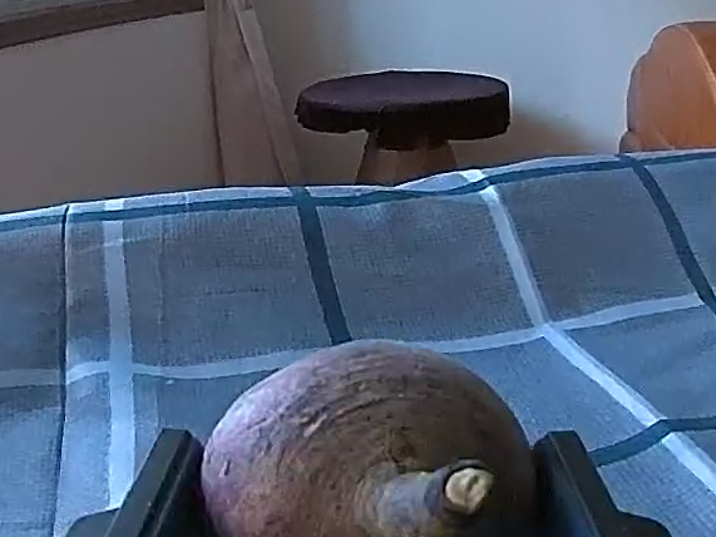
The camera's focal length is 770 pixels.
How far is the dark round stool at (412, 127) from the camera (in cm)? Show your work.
Physical size ≈ 57.2 cm
Edge pixels: (305, 127), (508, 127)
Size in pixels = 508 - 305 = 203 px
Depth = focal length * physical size / size in pixels = 770 * 57.2 / 203 = 217.0 cm
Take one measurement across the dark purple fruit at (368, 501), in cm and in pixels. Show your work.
Physical size ≈ 4.7 cm
Edge pixels: (206, 515), (536, 487)
Size in pixels = sqrt((536 - 206)^2 + (515 - 487)^2) = 331 px
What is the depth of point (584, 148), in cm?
251.1
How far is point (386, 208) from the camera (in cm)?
41.9
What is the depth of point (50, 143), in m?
1.724
